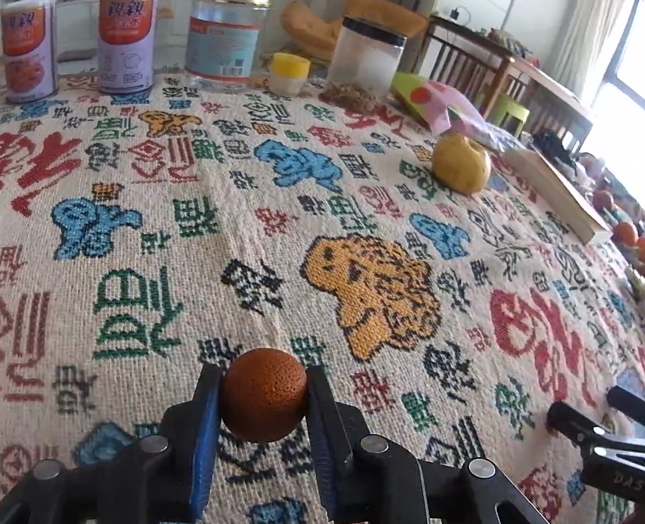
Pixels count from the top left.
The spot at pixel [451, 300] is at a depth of 9 inches.
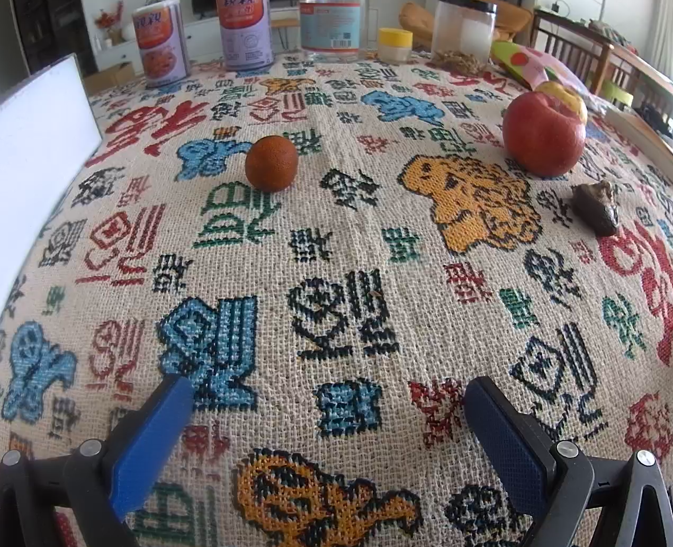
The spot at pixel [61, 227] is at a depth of 7 inches.
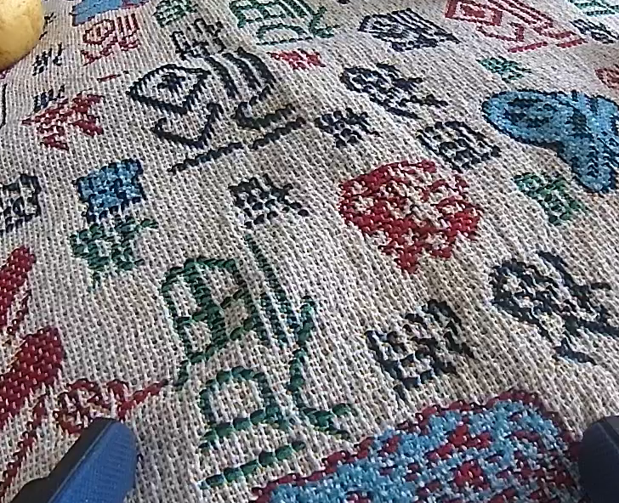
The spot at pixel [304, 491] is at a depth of 4 inches.
